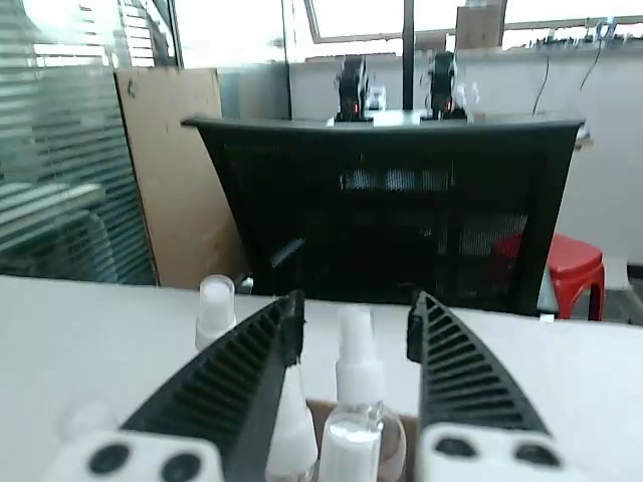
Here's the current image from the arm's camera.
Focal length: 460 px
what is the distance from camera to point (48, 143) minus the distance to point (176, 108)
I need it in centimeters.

-20.4cm.

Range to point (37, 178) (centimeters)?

87.0cm.

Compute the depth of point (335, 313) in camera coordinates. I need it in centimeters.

50.7cm.

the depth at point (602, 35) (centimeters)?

159.8cm.

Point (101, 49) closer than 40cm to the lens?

No.

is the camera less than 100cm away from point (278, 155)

Yes.

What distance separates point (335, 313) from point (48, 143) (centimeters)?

70.9cm.

